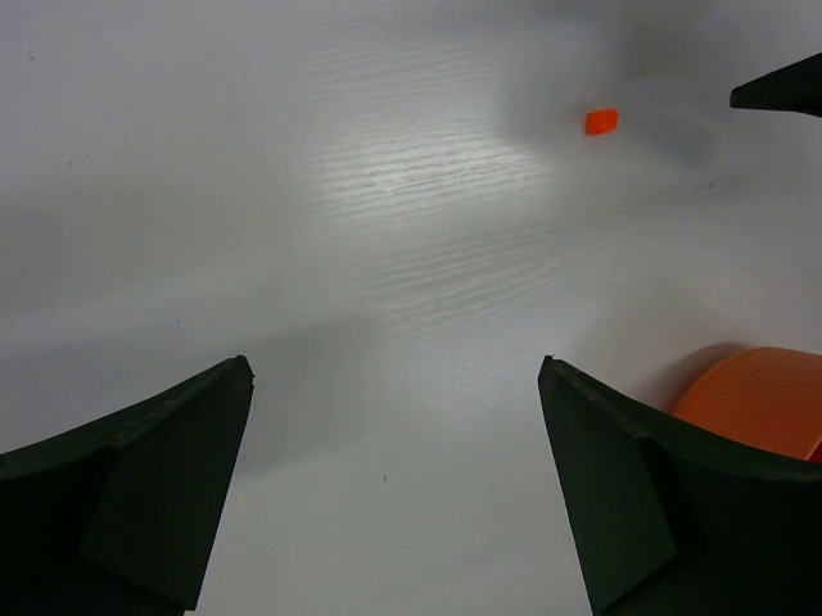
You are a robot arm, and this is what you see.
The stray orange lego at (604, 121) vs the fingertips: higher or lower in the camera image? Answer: higher
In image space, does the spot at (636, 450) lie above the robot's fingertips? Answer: no
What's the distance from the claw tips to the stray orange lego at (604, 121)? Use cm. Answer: approximately 19.7 cm
